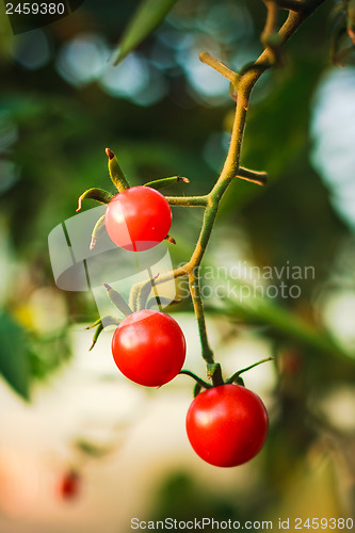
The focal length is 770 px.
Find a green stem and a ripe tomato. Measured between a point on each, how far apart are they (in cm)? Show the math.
Green stem: pixel (199, 317), depth ≈ 23.2 cm
Ripe tomato: pixel (227, 424), depth ≈ 24.1 cm
Difference in the image plane ≈ 3.6 cm
Depth difference = 24.1 - 23.2 = 0.9 cm
Distance = √(difference in the image plane² + depth difference²) = √(3.6² + 0.9²) = 3.7 cm
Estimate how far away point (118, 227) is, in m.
0.216
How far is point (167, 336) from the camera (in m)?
0.229
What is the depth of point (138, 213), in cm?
21.2
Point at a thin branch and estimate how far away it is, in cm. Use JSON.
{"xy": [188, 200], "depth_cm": 22.6}
